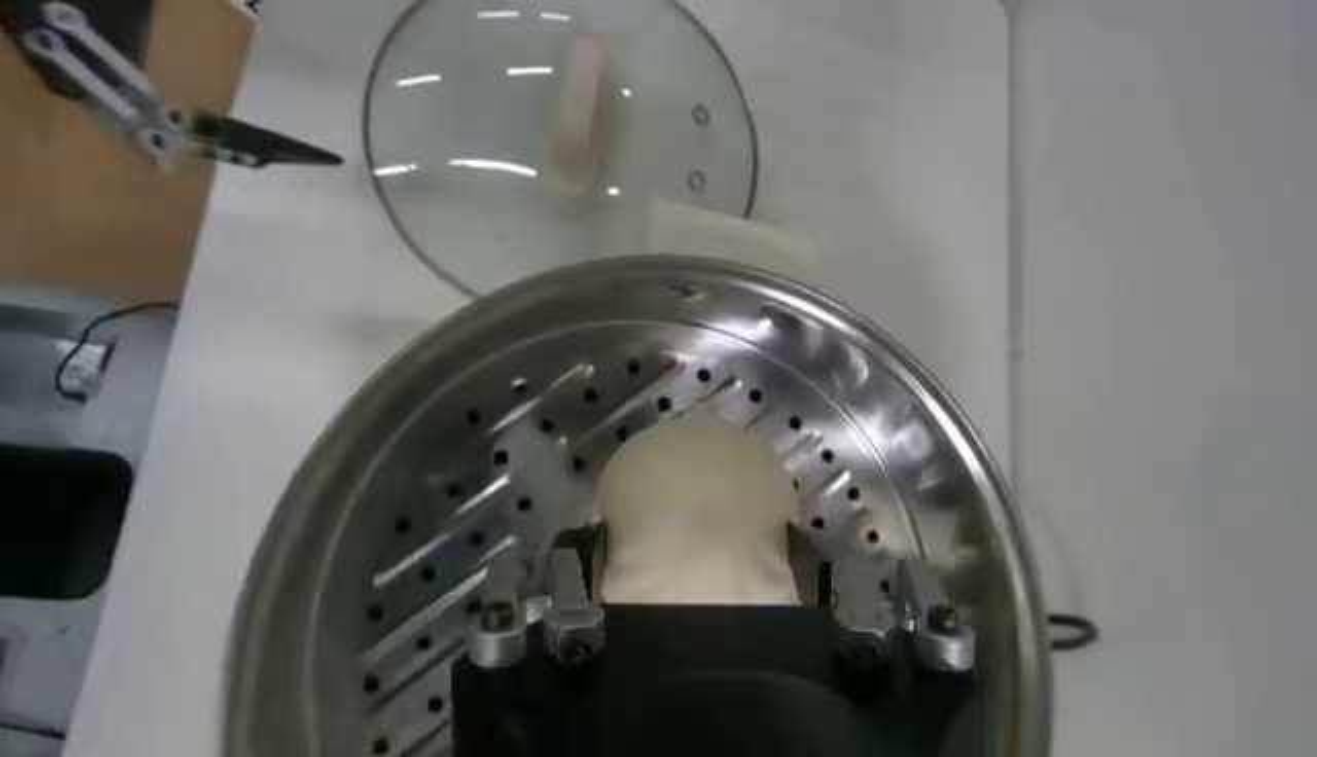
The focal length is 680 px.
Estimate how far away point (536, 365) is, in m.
0.306
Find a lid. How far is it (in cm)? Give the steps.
Position in the image: (538, 66)
Opposite edges: (370, 167), (733, 74)
Size in pixels = √((733 - 370)² + (167 - 74)²) = 375 px
Physical size ≈ 27.8 cm
Distance = focal length × physical size / size in pixels = 680 × 27.8 / 375 = 50.4 cm
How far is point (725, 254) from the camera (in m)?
0.285
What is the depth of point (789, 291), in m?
0.270
